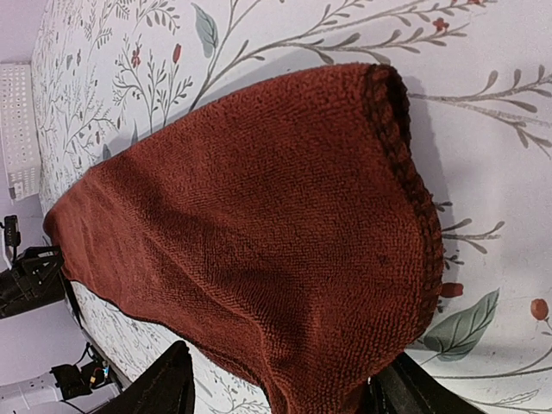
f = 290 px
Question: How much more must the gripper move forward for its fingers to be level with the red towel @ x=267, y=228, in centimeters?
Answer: Around 3.1cm to go.

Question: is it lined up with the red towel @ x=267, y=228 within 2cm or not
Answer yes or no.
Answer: no

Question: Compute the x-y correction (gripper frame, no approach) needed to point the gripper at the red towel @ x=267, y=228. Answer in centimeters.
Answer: It's 0.5cm left and 3.4cm up in the gripper's frame.

